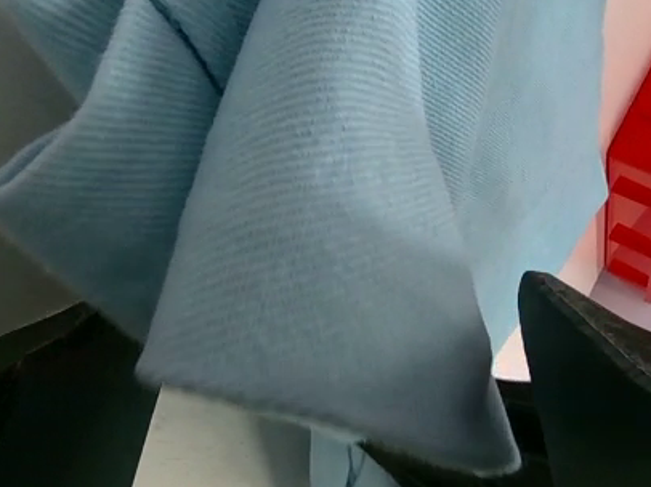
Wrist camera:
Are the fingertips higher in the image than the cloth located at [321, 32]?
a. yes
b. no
b
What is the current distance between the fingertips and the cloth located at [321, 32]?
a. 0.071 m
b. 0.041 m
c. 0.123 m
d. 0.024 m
a
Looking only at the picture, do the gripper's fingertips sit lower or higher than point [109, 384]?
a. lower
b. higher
b
